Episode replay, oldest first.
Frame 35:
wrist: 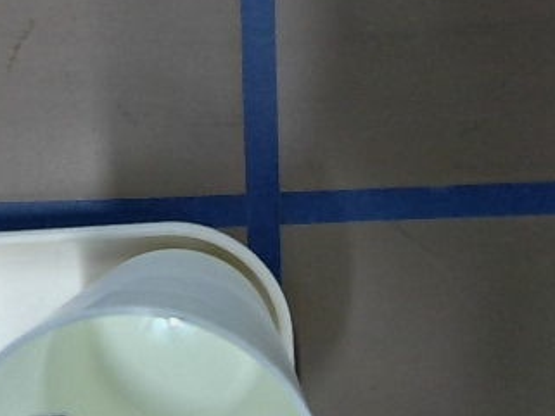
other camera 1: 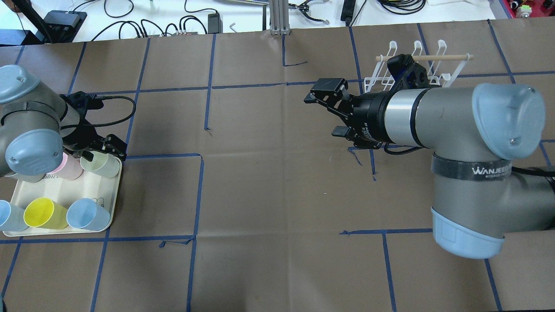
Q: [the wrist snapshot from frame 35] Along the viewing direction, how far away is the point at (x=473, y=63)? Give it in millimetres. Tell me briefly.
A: Looks like 230 millimeters.
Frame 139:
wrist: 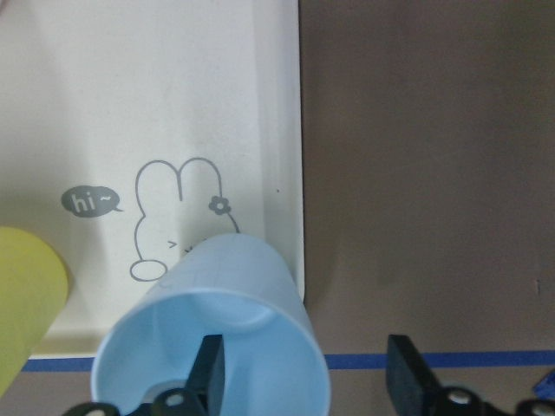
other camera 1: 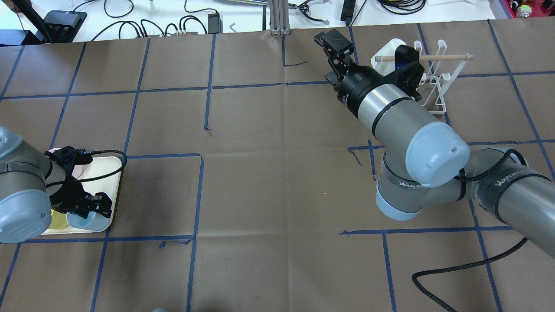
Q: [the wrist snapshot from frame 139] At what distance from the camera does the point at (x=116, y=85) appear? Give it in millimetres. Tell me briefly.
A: It's 182 millimeters away.
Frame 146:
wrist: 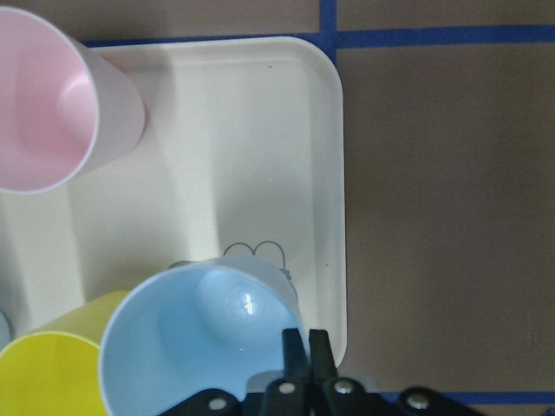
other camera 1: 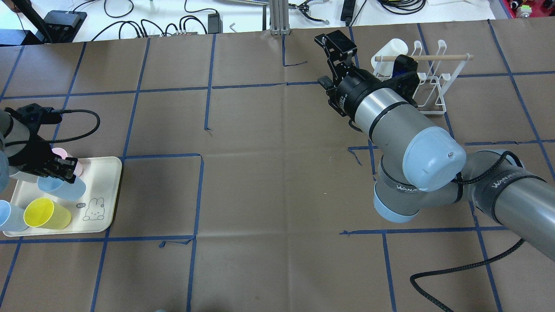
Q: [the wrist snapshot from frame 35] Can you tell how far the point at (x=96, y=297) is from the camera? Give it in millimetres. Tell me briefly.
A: Close to 191 millimeters.
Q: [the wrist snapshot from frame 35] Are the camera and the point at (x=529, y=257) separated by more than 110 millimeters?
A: yes
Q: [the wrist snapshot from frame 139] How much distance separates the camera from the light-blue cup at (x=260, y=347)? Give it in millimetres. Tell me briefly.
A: Estimated at 195 millimeters.
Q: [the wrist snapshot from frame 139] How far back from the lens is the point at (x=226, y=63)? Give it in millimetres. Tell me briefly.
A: The camera is 180 millimeters from the point at (x=226, y=63).
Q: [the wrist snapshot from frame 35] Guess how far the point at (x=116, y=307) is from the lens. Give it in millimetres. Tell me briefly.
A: Roughly 169 millimeters from the viewpoint.
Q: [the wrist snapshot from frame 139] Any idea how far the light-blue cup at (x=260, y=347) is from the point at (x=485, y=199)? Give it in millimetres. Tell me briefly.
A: Just about 134 millimeters.
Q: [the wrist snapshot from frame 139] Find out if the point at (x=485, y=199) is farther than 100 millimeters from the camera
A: yes
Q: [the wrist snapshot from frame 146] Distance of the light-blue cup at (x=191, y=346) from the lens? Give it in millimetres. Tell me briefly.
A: It's about 197 millimeters away.
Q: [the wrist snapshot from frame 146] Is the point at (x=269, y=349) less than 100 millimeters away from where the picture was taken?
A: no
